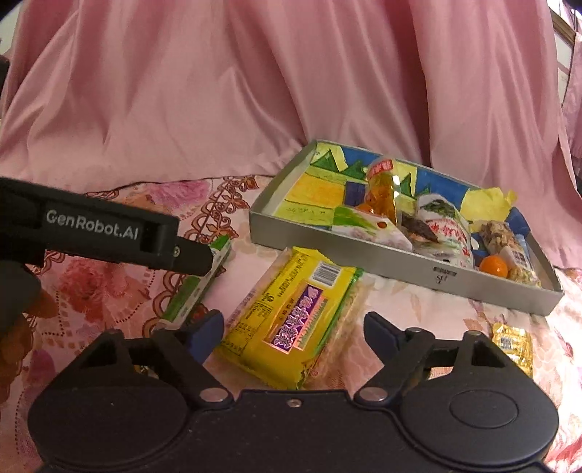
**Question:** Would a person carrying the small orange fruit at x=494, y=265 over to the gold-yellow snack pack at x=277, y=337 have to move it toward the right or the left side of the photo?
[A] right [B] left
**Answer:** B

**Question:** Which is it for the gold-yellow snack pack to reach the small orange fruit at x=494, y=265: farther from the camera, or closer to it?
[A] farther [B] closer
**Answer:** A

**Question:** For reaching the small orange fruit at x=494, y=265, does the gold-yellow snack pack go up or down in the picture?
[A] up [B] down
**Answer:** A

